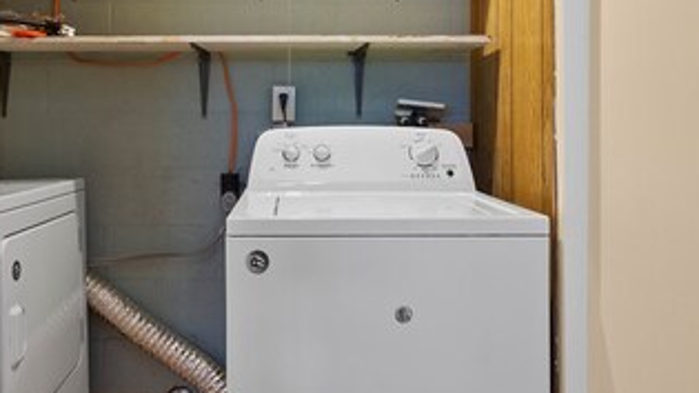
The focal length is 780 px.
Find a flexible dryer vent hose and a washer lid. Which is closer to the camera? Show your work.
Flexible dryer vent hose: pixel (180, 363), depth ≈ 235.2 cm
Washer lid: pixel (380, 214), depth ≈ 171.6 cm
Comparison: 171.6 < 235.2
Closer to the camera: washer lid
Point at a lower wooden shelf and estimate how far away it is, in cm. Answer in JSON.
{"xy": [220, 45], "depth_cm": 228.1}
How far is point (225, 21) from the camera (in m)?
2.505
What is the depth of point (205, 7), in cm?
250.7
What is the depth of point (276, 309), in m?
1.579
